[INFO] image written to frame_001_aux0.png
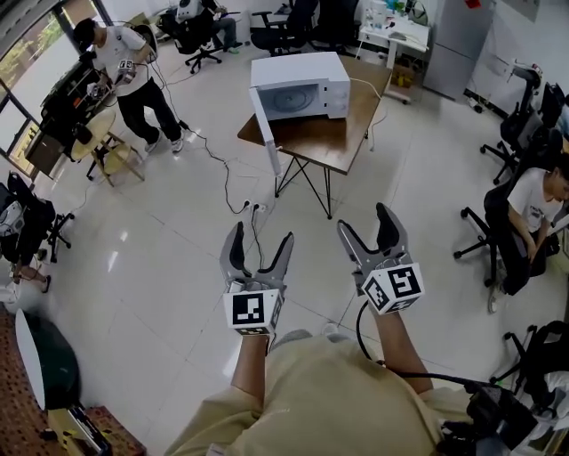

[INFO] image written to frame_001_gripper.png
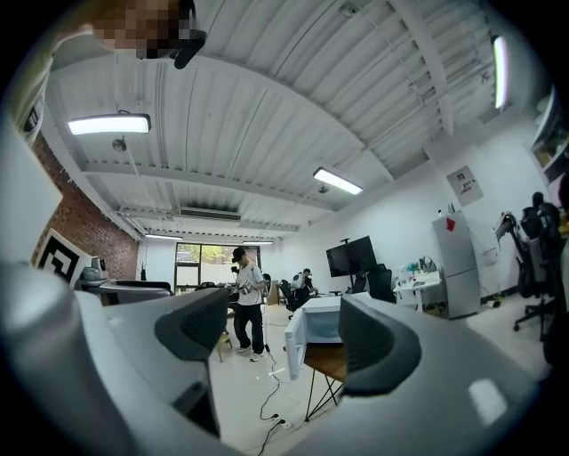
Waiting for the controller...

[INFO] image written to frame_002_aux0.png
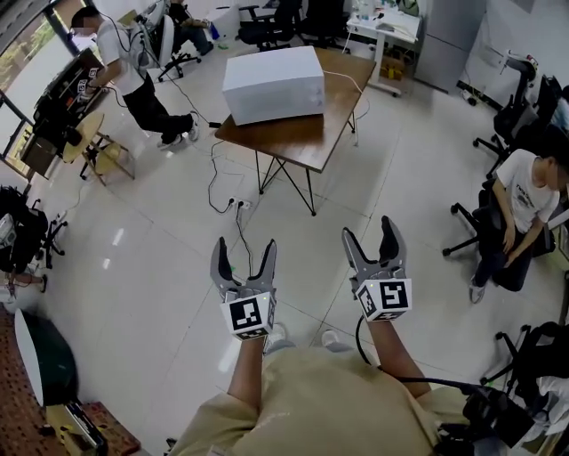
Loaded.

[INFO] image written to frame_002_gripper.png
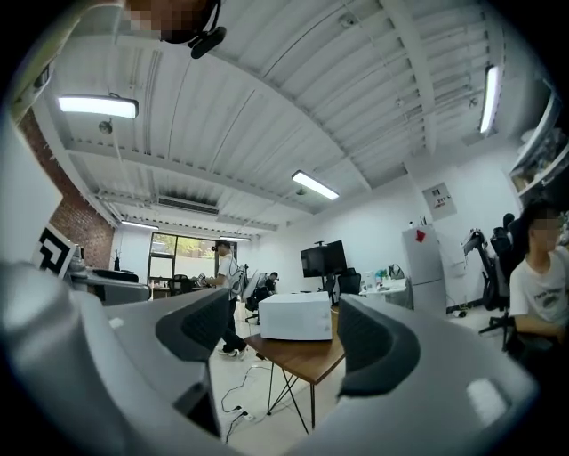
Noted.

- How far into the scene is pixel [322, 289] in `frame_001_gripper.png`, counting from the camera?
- approx. 13 feet
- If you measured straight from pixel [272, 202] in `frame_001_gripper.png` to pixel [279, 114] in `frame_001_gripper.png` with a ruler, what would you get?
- approx. 7 feet
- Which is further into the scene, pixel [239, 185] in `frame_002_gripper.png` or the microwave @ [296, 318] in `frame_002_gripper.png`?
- pixel [239, 185] in `frame_002_gripper.png`
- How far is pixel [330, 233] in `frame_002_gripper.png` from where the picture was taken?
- approx. 12 feet
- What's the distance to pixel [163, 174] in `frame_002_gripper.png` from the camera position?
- approx. 7 feet
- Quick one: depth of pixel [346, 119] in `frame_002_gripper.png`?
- approx. 6 feet
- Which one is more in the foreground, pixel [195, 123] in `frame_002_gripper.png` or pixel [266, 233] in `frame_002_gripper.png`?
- pixel [195, 123] in `frame_002_gripper.png`
